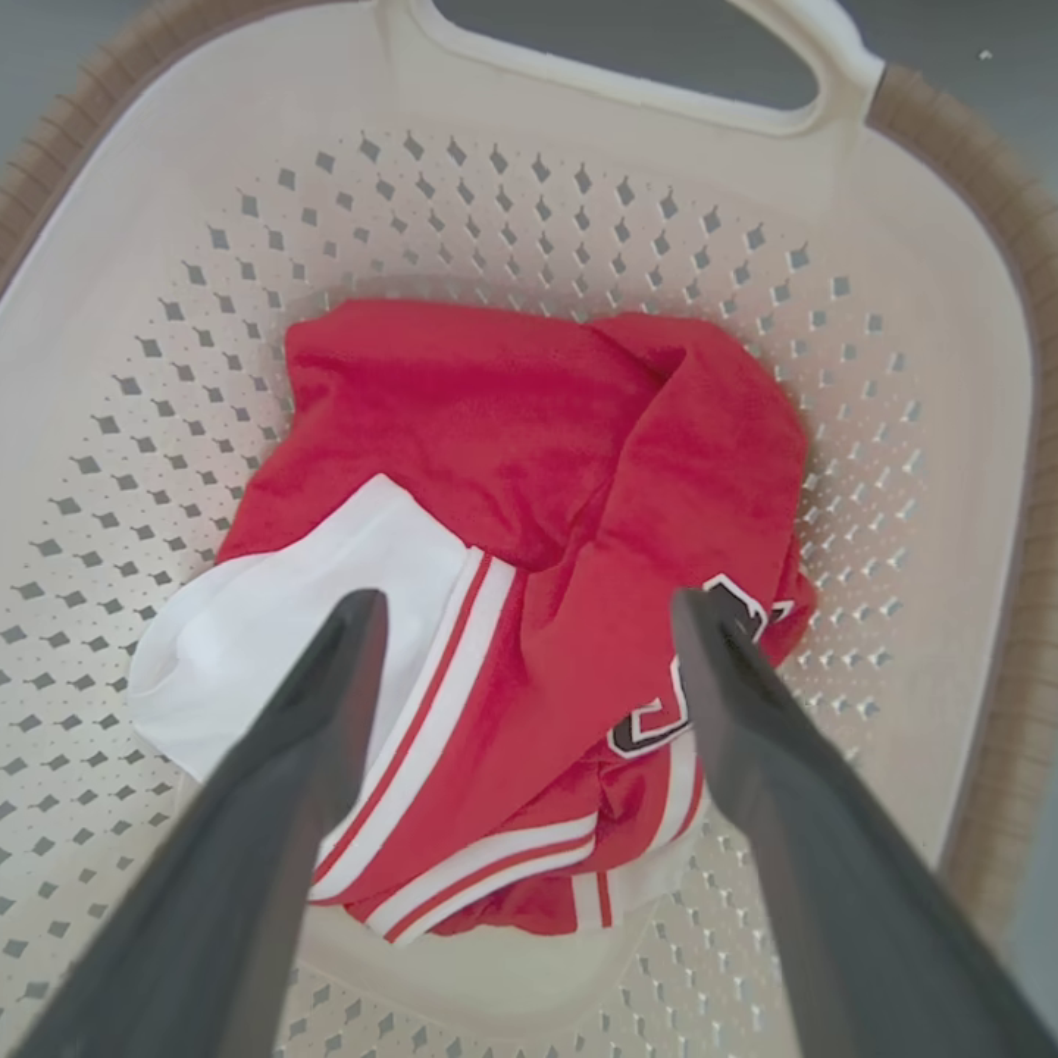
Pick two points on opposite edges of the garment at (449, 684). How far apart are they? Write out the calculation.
True size ≈ 22.1 cm
Opposite edges: (345, 905), (623, 317)
Size in the image = sqrt((623 - 345)^2 + (905 - 317)^2) = 650 px
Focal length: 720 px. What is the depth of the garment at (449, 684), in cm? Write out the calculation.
Depth = focal length * true size / size in the image = 720 * 22.1 / 650 = 24.5 cm
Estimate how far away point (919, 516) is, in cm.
17.6
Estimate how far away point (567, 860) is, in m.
0.227
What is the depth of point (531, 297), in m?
0.255
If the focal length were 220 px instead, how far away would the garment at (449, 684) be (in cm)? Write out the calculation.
Depth = focal length * true size / size in the image = 220 * 22.1 / 650 = 7.5 cm
